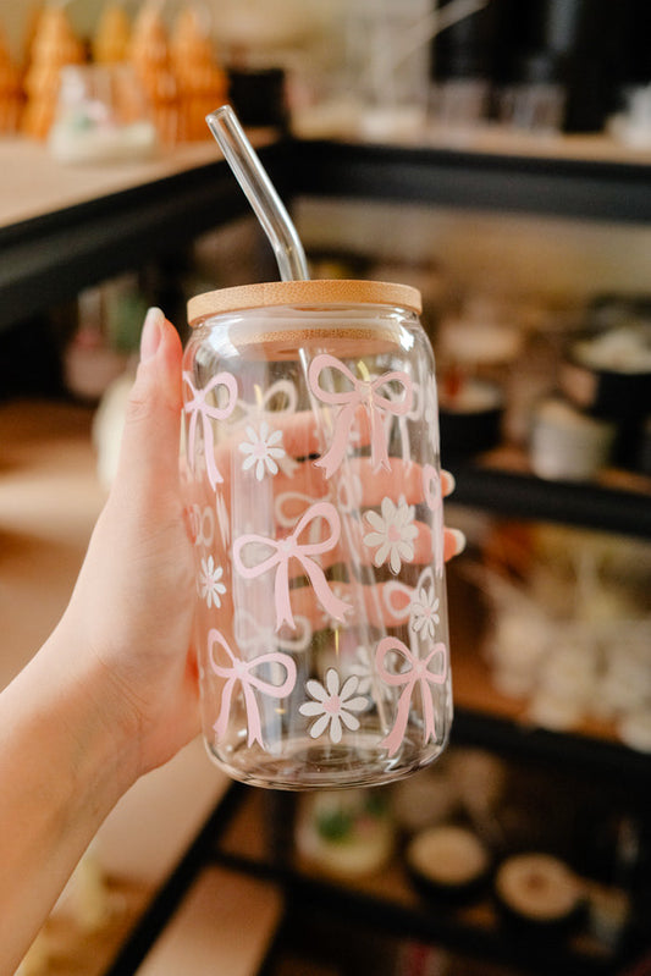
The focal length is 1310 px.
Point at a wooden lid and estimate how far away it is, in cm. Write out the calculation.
Position in the image: (301, 296)
Edge pixels: (188, 303), (418, 291)
Size in the image = sqrt((418 - 188)^2 + (303 - 291)^2) = 230 px
Actual size ≈ 6.2 cm
Depth = focal length * actual size / size in the image = 1310 * 6.2 / 230 = 35.3 cm
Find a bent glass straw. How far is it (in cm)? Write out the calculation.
Position in the image: (259, 193)
Edge pixels: (218, 109), (303, 280)
Size in the image = sqrt((303 - 218)^2 + (280 - 109)^2) = 191 px
Actual size ≈ 5.5 cm
Depth = focal length * actual size / size in the image = 1310 * 5.5 / 191 = 37.7 cm
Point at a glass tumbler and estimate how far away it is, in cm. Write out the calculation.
Position in the image: (315, 534)
Edge pixels: (301, 281), (330, 787)
Size in the image = sqrt((330 - 301)^2 + (787 - 281)^2) = 507 px
Actual size ≈ 15.4 cm
Depth = focal length * actual size / size in the image = 1310 * 15.4 / 507 = 39.8 cm
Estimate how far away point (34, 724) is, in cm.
39.6
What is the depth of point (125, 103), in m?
0.549
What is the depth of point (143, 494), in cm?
41.7
